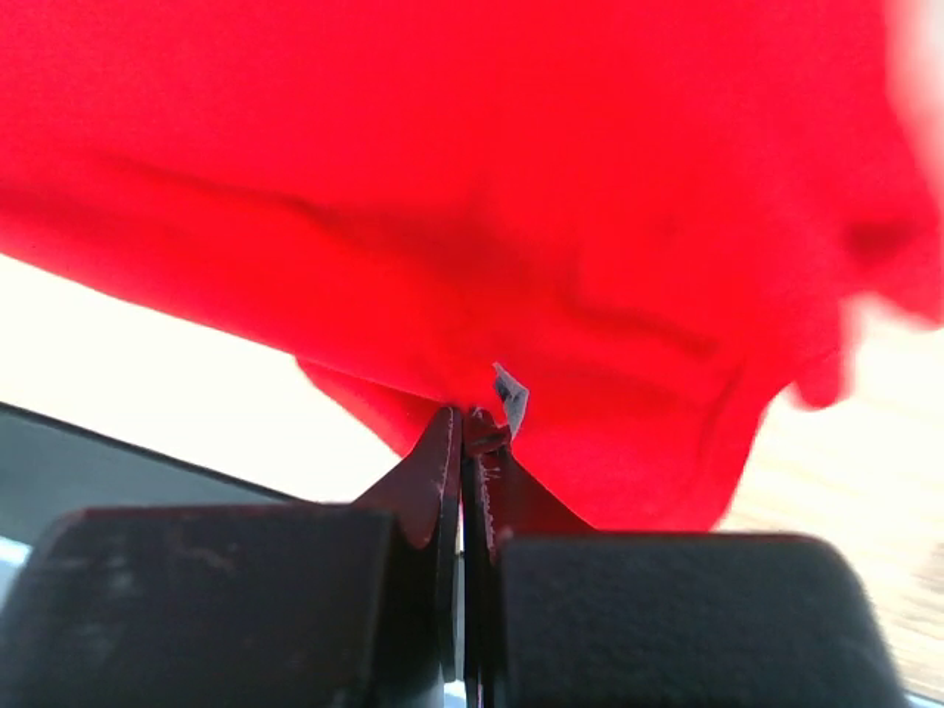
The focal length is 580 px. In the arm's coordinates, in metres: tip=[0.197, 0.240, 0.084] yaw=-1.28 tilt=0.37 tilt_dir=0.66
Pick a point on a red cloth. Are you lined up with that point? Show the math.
Red cloth: pixel (630, 199)
Going straight down, the gripper lands at: (494, 300)
Offset right in the picture: about 0.044 m
Offset up in the picture: about 0.039 m
Picture right, in the arm's axes = (cos(yaw), sin(yaw)) = (cos(-1.28), sin(-1.28)) = (0.287, -0.958)
Picture up, in the arm's axes = (-sin(yaw), cos(yaw)) = (0.958, 0.287)
Move = offset right * picture right + offset up * picture up = 0.044 * (0.287, -0.958) + 0.039 * (0.958, 0.287) = (0.050, -0.031) m
New position = tip + move = (0.197, 0.240) + (0.050, -0.031) = (0.247, 0.209) m
Length of the move = sqrt(0.050^2 + (-0.031)^2) = 0.059 m
Lined up (within 0.02 m)? 0.059 >= 0.02, so no
